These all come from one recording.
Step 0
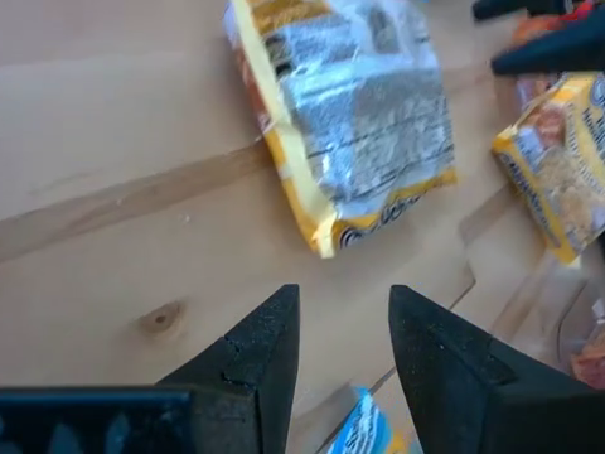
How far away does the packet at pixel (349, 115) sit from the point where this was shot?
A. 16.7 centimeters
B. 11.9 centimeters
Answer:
A
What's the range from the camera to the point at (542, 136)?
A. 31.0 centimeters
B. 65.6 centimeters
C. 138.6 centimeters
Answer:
A
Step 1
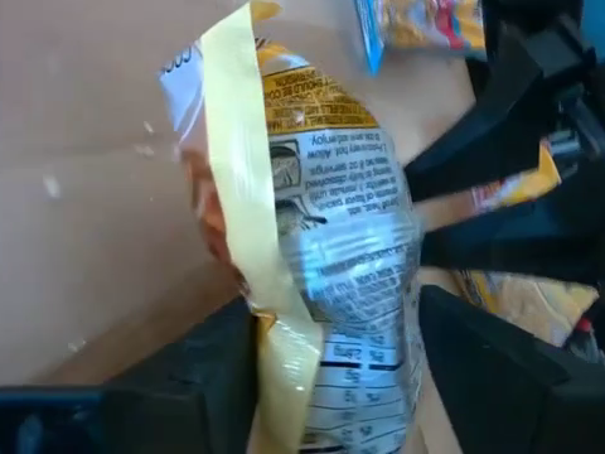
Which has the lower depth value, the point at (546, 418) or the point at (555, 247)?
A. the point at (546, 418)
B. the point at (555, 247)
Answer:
A
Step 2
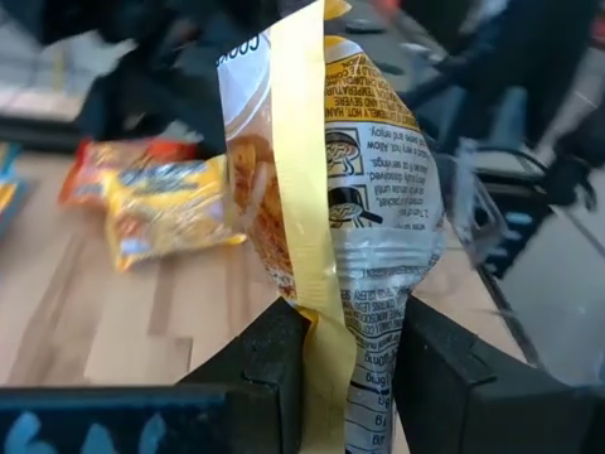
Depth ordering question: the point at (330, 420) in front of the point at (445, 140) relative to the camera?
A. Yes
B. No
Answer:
A
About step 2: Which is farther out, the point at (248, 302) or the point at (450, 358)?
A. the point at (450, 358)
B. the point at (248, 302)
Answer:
B
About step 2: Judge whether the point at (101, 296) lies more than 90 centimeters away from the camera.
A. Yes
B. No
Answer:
B
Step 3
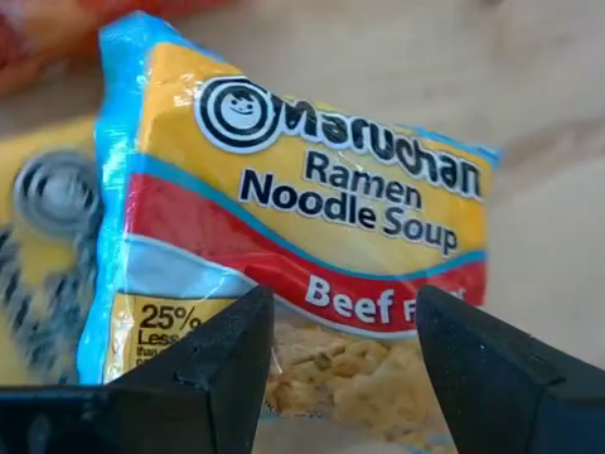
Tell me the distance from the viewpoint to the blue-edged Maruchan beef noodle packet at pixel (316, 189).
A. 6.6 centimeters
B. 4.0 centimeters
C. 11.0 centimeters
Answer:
C
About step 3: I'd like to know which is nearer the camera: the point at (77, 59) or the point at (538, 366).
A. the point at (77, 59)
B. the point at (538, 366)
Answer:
B
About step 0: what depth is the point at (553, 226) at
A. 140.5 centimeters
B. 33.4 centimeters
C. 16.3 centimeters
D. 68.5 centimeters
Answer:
B
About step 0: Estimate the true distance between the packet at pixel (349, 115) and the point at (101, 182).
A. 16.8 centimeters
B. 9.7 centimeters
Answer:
B
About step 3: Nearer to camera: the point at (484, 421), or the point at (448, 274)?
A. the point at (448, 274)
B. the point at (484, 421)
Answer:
B
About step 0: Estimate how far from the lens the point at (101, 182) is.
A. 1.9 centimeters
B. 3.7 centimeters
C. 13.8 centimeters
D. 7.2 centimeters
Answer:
C
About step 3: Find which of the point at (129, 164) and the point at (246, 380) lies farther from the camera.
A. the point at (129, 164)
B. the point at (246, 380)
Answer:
A
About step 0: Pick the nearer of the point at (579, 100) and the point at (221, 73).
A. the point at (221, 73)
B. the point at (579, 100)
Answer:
A
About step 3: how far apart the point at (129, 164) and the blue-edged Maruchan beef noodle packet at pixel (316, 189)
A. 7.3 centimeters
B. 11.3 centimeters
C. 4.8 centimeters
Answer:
C
